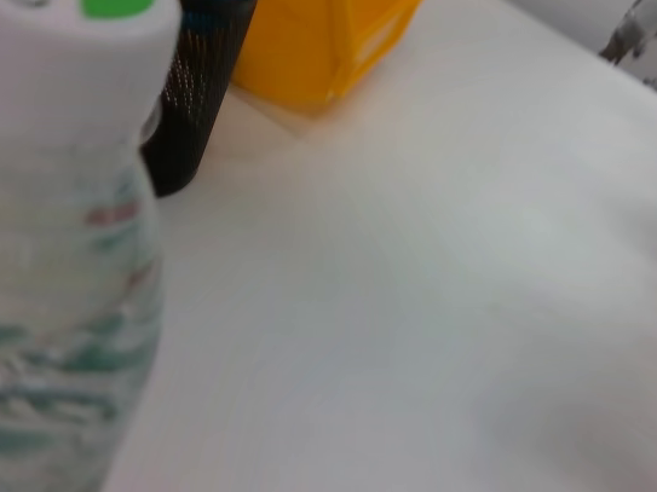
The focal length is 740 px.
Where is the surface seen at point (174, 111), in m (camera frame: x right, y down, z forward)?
(-0.064, -0.056, 0.309)

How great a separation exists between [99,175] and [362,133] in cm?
34.9

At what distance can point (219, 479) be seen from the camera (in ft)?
0.84

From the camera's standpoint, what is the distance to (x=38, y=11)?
0.09 metres

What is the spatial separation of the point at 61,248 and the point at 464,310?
28.1 cm

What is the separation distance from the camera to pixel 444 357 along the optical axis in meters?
0.34

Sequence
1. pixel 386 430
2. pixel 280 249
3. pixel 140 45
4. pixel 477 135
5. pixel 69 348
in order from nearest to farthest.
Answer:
pixel 140 45, pixel 69 348, pixel 386 430, pixel 280 249, pixel 477 135

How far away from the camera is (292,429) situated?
0.926 ft

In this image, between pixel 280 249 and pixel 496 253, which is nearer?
pixel 280 249

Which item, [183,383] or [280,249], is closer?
[183,383]

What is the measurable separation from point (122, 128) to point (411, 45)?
1.627ft

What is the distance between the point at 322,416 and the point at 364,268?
0.305 ft

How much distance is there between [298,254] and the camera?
0.35m

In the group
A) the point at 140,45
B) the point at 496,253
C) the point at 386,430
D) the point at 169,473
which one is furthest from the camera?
the point at 496,253

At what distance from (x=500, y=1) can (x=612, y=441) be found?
504mm

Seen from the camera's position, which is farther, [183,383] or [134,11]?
[183,383]

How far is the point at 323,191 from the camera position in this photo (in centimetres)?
39.4

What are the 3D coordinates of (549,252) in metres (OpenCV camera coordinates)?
(0.132, 0.004, 0.441)

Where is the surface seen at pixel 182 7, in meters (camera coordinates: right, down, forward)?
(-0.053, -0.087, 0.271)

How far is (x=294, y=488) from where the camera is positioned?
0.27 m

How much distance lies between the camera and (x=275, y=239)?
352mm

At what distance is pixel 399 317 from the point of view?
349 mm

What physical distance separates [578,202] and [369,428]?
0.891 feet
